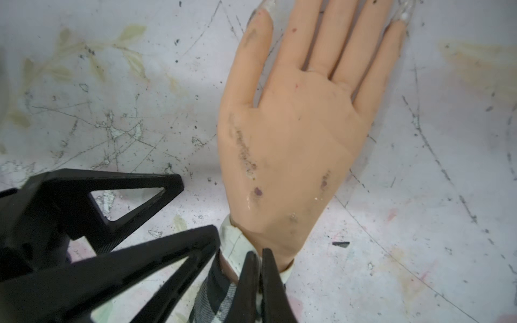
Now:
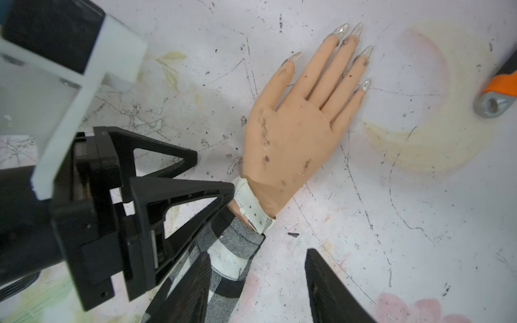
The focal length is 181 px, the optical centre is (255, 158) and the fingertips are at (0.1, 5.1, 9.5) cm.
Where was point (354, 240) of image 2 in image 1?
[443, 242]
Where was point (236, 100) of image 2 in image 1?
[224, 69]
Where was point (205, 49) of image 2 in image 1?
[166, 7]
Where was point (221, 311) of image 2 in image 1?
out of view
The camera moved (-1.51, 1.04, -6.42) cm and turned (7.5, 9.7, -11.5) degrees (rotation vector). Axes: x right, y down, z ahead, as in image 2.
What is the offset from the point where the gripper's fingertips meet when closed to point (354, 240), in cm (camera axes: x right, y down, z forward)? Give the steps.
Match in image 1: (443, 242)
Lens distortion: small
Corrected for the turn = (443, 242) rotated by (-7.5, -9.7, 11.5) degrees = (380, 290)
Shift in y = 290 − 240 = 50 px
Pixels from centre = 290 − 158 = 132 px
Depth = (focal length × move down − pixels from centre × move ahead) / shift = (181 × 1.04 − 132 × (-6.42)) / 50 = (188.24 − (-847.44)) / 50 = 1035.68 / 50 = 20.7 cm
Right of the camera ≈ 11.3 cm
Down from the camera ≈ 8.8 cm
From the fingertips = (right, down, depth) − fingertips = (11.3, 8.8, 20.7) − (0.1, 5.1, 9.5) = (11.2, 3.7, 11.2) cm
Between the fingers? no
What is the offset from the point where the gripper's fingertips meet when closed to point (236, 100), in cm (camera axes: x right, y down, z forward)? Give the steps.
Match in image 1: (224, 69)
Lens distortion: small
Corrected for the turn = (224, 69) rotated by (-7.5, -9.7, 11.5) degrees = (210, 87)
Shift in x = 210 − 236 = -26 px
Pixels from centre = 210 − 255 = -45 px
Depth = (focal length × move right − pixels from centre × move ahead) / shift = (181 × (-1.51) − (-45) × (-6.42)) / (-26) = (-273.31 − 288.9) / (-26) = -562.21 / (-26) = 21.6 cm
Right of the camera ≈ -2.3 cm
Down from the camera ≈ -6.5 cm
From the fingertips = (right, down, depth) − fingertips = (-2.3, -6.5, 21.6) − (0.1, 5.1, 9.5) = (-2.4, -11.6, 12.1) cm
Between the fingers? no
